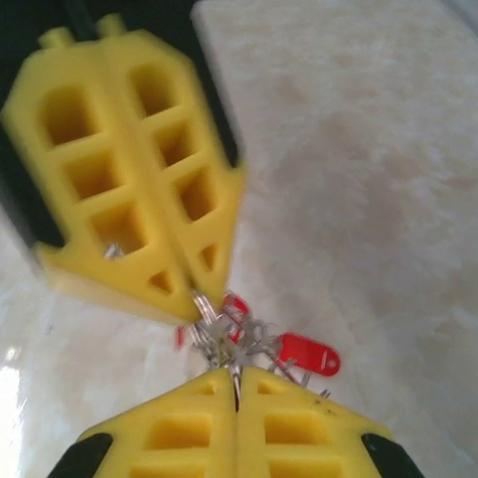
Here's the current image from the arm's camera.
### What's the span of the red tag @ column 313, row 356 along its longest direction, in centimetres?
I make the red tag @ column 313, row 356 about 4.3 centimeters.

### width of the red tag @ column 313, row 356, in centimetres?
2.1 centimeters, roughly.

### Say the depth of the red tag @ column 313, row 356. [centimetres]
27.8 centimeters from the camera.

